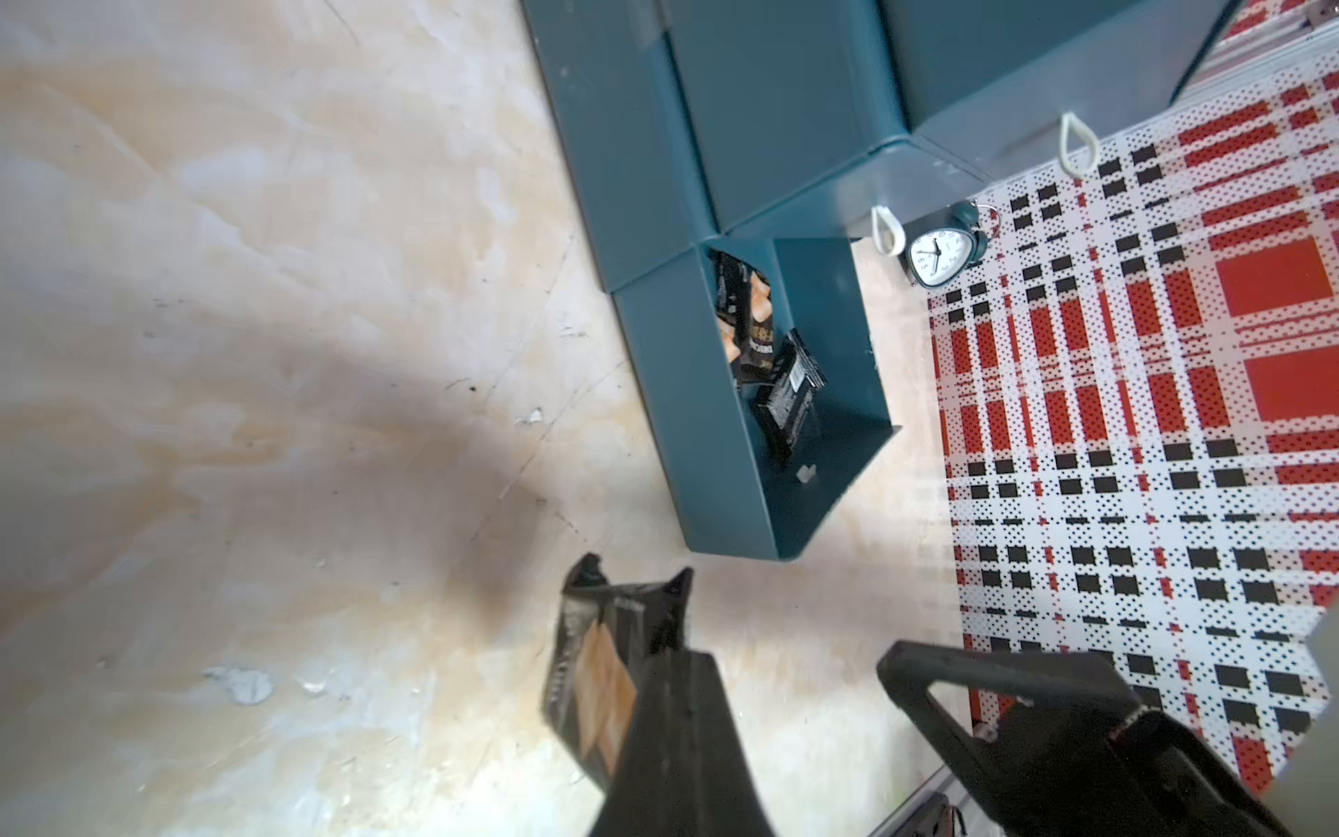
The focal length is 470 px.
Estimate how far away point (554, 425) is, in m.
0.214
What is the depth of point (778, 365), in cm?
34.0
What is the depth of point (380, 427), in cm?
16.3
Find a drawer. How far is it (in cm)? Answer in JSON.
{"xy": [783, 65], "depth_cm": 15.6}
